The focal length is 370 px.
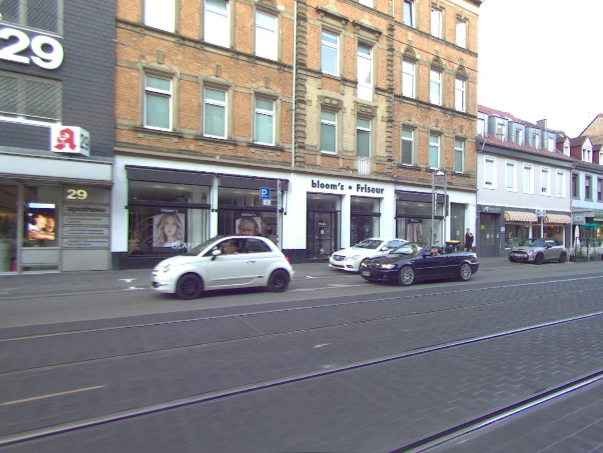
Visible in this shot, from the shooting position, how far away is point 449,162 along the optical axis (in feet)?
75.9

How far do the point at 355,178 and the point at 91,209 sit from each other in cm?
1191

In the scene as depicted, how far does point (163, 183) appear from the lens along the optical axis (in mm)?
15661

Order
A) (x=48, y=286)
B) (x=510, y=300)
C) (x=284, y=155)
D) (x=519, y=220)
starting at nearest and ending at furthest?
1. (x=510, y=300)
2. (x=48, y=286)
3. (x=284, y=155)
4. (x=519, y=220)

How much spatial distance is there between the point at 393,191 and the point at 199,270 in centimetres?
1453

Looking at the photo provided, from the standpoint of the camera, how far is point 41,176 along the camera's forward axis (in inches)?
461

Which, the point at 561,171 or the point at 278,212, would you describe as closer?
the point at 278,212

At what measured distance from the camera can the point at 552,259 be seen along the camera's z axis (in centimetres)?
2182

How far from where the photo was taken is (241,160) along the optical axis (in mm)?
16283

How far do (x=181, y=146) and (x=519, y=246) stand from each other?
18.7m

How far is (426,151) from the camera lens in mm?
22073

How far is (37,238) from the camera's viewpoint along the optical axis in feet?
43.2

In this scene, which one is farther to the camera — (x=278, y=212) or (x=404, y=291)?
(x=278, y=212)

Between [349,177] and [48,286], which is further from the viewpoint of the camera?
[349,177]

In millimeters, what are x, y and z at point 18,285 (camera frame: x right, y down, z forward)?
(-7781, 1562, 10545)

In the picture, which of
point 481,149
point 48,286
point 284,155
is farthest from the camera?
point 481,149

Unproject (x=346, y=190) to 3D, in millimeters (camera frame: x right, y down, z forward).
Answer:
(2319, -1792, 18961)

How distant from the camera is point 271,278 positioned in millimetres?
9862

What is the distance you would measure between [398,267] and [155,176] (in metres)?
9.82

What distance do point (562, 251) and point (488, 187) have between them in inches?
233

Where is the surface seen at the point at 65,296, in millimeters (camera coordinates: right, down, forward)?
(-5536, 1590, 8945)

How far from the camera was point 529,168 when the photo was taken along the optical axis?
27638 mm

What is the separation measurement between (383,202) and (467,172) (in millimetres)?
7477
